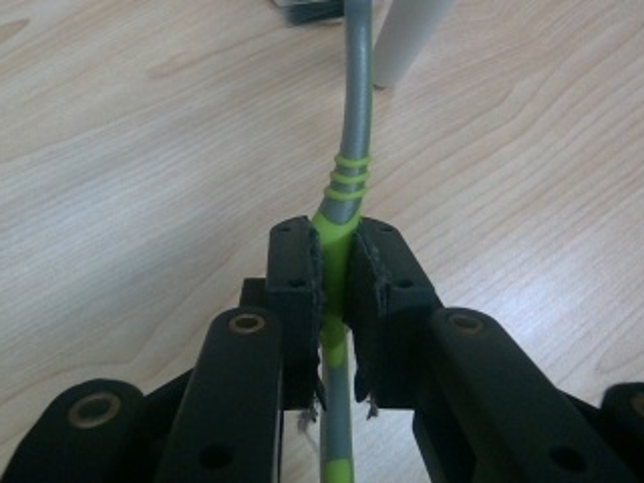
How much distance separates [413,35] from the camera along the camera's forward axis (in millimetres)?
176

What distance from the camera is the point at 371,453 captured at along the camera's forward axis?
18.2 centimetres

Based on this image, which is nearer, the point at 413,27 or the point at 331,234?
the point at 331,234

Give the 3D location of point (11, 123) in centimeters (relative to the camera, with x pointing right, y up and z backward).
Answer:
(-13.9, 5.3, -18.4)

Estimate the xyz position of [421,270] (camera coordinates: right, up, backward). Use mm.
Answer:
(19, -6, -86)

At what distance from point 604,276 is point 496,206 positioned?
6.0 cm

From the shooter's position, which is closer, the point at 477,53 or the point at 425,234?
the point at 425,234

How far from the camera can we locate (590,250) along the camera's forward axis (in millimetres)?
215

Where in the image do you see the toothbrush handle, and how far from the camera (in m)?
[349, 172], 0.095 m

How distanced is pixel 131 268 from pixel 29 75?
0.103 m

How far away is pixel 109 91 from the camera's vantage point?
194 mm

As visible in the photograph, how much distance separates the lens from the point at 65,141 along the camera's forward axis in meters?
0.186

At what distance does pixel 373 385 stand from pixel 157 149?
0.503 ft

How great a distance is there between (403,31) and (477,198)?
0.274 feet

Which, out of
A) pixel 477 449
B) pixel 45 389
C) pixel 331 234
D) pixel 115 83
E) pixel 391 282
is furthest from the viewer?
pixel 115 83

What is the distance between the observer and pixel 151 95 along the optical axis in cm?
19.6

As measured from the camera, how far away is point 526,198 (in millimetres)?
215

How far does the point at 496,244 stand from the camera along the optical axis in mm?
208
